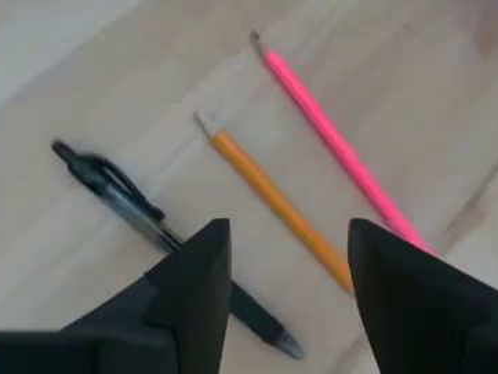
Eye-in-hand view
(1) If one person said the pink pencil located at (360, 174) is left of the black pen located at (93, 170) and another said the black pen located at (93, 170) is left of the pink pencil located at (360, 174), which claim would be right, the first claim or the second claim?
Solution: the second claim
(2) If the orange pencil located at (329, 256) tows the black pen located at (93, 170) behind it, which way is the pair heading in the image, right or left?
Solution: right
